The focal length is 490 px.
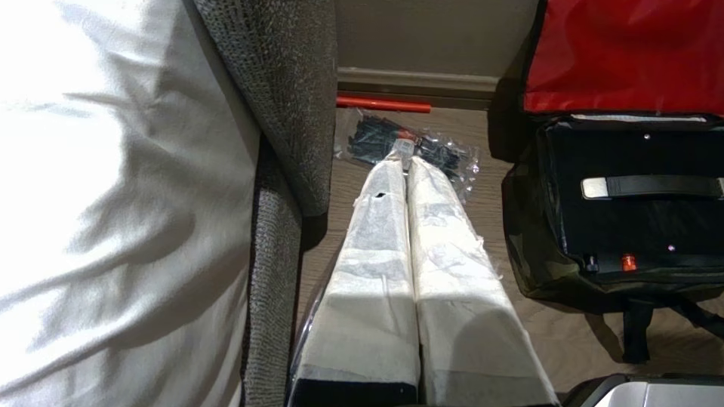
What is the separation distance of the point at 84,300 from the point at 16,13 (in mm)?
126

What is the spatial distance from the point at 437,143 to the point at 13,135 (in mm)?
682

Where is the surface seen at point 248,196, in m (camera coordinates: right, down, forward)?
(-0.093, -0.006, 0.391)

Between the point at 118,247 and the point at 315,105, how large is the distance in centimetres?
30.3

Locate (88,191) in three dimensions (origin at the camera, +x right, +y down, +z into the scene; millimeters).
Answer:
(-114, -5, 198)

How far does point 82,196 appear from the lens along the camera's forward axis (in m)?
0.196

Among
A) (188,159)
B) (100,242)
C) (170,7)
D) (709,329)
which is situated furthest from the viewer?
(709,329)

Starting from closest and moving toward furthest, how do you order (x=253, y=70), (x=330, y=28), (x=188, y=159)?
(x=188, y=159)
(x=253, y=70)
(x=330, y=28)

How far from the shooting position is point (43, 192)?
18.9 centimetres

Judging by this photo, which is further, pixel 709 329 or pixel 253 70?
pixel 709 329

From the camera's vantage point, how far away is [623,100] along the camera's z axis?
65.3 cm

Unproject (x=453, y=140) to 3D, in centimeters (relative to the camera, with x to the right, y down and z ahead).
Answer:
(15.0, -10.6, 81.8)

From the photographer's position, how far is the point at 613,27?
1.937ft

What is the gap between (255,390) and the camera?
0.424 m

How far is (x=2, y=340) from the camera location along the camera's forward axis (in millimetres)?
171

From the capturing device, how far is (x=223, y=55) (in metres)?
0.291

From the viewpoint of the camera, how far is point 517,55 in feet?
2.344

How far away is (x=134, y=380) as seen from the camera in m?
0.217

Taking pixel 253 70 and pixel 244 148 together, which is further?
pixel 244 148

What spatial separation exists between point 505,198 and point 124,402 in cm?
65.8

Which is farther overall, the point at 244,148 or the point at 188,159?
the point at 244,148

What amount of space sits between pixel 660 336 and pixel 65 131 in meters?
0.792

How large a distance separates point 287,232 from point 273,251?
7.1cm
